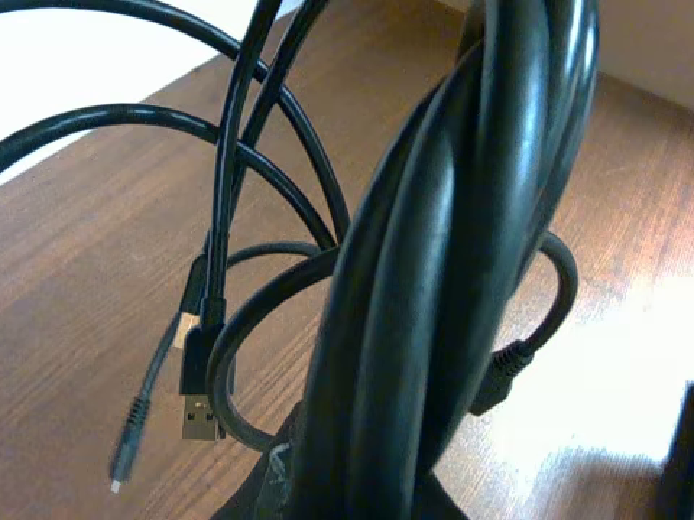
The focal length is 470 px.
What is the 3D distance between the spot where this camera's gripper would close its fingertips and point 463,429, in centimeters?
35.7

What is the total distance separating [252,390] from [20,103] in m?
0.404

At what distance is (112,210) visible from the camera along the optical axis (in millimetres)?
526

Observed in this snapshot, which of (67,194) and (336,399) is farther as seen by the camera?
(67,194)

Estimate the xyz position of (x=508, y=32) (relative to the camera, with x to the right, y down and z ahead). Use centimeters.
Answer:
(2.2, -3.1, 6.2)

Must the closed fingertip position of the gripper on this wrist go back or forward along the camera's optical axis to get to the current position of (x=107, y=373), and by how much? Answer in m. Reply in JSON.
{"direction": "forward", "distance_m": 0.327}

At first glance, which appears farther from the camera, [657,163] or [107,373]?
[657,163]

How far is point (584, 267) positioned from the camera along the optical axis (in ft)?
1.736

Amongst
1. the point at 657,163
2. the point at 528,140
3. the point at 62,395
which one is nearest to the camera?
the point at 528,140

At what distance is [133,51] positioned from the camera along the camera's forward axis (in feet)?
1.928

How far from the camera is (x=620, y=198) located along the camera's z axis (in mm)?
598

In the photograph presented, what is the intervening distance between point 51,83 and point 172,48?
0.170 metres

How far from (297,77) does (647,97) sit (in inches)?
21.67

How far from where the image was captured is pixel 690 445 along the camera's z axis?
42.4 centimetres

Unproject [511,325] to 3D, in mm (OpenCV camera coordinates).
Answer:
(169, 68, 480)

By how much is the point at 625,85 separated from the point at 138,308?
784 millimetres

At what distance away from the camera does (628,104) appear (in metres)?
0.717

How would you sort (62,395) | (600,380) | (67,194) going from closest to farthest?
(62,395), (600,380), (67,194)

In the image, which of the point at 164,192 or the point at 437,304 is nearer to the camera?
the point at 437,304

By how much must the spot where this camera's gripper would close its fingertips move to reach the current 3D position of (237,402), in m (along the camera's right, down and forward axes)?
(-0.097, 0.092, 0.320)

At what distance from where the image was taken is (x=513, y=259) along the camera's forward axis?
0.209 feet

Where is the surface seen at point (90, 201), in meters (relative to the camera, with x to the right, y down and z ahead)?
(-0.289, -0.066, 0.530)

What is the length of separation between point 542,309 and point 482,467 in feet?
0.593

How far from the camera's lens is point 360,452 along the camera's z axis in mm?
63

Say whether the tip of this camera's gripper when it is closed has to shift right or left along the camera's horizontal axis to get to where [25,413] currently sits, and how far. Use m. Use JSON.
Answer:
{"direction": "left", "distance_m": 0.273}

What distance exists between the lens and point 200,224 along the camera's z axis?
523 mm

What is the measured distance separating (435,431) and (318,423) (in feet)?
0.055
